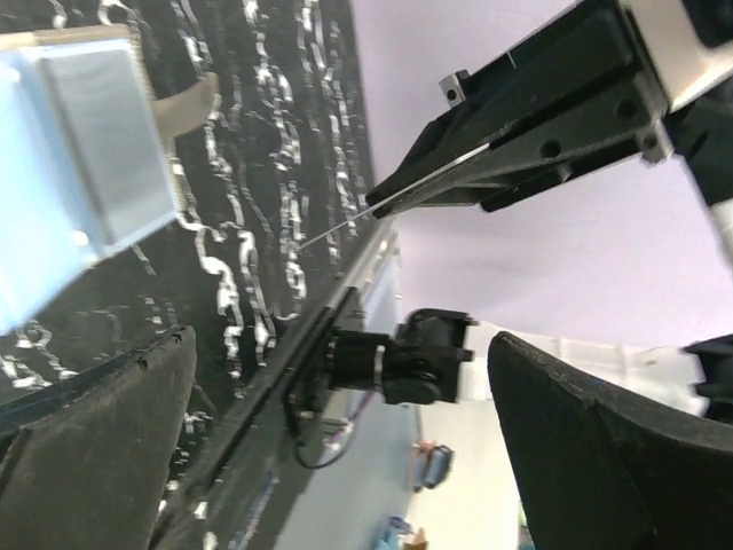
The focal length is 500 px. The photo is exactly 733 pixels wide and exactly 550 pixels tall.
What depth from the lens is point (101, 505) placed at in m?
0.091

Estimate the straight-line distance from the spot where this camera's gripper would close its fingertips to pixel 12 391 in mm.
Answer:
156

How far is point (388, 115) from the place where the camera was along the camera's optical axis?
66.4 centimetres

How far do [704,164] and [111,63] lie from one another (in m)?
0.322

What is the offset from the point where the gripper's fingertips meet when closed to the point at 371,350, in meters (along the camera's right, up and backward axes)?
(0.013, -0.057, -0.354)

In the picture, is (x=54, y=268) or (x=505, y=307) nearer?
(x=54, y=268)

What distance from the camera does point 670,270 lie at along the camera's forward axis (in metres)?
0.666

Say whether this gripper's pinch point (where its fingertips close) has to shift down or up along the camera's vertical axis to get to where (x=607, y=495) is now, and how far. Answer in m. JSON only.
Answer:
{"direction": "down", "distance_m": 0.017}

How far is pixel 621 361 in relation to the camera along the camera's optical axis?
1.417 feet

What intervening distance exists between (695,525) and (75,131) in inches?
9.80

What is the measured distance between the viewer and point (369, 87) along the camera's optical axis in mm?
651

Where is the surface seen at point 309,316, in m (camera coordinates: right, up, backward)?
(-0.057, -0.042, -0.495)

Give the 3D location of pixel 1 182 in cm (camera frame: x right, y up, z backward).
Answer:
(-13.8, 3.5, -18.0)

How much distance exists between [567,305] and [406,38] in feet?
1.430

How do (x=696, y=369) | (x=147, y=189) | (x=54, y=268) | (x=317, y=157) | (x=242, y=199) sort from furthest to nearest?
(x=317, y=157) > (x=696, y=369) > (x=242, y=199) > (x=147, y=189) > (x=54, y=268)

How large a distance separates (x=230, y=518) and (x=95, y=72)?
315 millimetres

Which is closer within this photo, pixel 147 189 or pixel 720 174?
pixel 147 189

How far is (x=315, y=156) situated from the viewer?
1.633 feet

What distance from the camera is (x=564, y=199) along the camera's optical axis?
26.07 inches

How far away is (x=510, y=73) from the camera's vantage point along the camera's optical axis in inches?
9.25

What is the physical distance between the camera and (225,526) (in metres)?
0.363

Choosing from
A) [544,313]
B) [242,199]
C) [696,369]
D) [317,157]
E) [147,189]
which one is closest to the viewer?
[147,189]

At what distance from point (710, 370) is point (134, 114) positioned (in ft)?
1.513

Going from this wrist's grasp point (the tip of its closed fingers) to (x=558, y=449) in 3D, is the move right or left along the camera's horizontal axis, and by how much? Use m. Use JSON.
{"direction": "right", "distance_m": 0.047}

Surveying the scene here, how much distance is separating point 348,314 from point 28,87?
420 millimetres

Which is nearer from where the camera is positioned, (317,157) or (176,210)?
(176,210)

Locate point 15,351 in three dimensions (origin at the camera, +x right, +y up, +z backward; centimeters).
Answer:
(-15.1, -3.3, -20.4)
